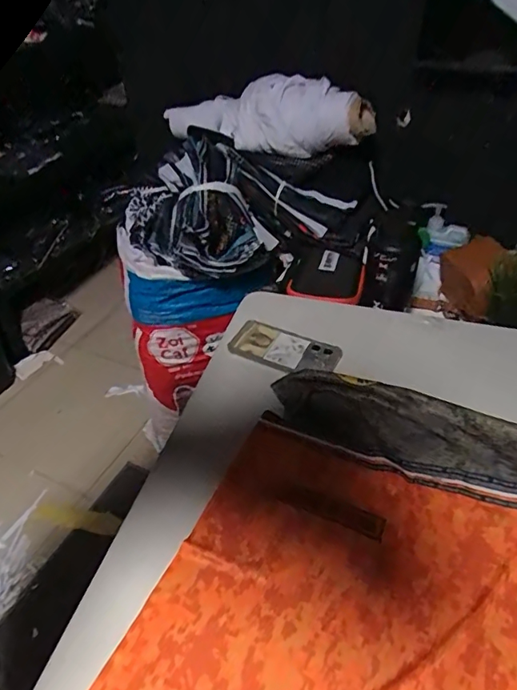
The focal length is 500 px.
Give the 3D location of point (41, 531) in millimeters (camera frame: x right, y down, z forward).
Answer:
(-621, 534, 1418)

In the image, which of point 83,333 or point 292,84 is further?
point 83,333

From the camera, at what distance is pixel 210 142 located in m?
1.033

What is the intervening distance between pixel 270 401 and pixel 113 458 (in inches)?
41.81

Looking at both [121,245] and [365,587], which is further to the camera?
[121,245]

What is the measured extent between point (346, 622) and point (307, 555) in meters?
0.077

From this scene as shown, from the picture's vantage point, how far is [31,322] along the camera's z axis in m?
1.944

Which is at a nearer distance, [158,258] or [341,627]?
[341,627]

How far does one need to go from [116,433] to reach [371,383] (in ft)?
4.010

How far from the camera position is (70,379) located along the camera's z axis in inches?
74.60

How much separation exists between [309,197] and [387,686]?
839mm

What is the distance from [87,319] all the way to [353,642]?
5.810 feet

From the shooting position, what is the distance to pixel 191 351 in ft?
4.063

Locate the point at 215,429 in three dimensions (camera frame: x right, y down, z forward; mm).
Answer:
(-60, 117, 689)

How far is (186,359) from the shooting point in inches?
49.23

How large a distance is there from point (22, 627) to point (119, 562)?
900mm

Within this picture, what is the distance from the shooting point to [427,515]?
0.577 meters

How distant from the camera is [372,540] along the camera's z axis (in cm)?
55.6

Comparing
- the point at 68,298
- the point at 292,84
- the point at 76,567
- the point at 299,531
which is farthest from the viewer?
the point at 68,298

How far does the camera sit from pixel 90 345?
6.393 feet

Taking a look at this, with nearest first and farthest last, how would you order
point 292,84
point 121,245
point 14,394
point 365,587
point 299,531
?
point 365,587 < point 299,531 < point 292,84 < point 121,245 < point 14,394

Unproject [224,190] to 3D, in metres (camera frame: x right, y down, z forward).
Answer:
(-0.067, -0.305, 0.983)

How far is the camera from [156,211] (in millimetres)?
1059
